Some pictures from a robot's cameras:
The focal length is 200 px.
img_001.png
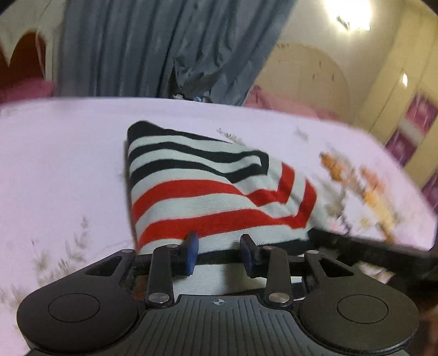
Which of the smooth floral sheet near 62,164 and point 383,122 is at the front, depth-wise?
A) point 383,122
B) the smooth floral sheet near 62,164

B

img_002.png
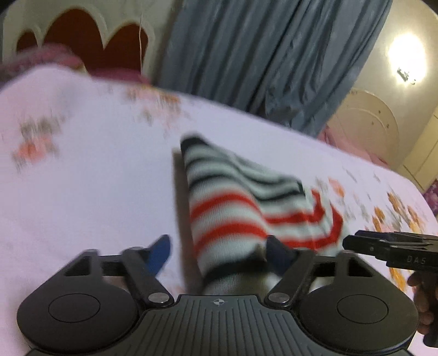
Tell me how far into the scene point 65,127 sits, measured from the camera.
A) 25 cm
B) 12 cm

A

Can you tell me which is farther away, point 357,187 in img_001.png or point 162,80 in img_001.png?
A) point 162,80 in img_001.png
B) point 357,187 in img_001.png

A

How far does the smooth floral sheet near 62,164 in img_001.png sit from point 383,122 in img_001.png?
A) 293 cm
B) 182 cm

A

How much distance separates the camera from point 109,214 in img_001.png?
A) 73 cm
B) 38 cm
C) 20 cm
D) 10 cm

C

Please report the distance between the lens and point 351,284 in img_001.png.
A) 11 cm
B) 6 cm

B

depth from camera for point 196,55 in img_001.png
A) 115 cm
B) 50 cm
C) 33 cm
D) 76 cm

A

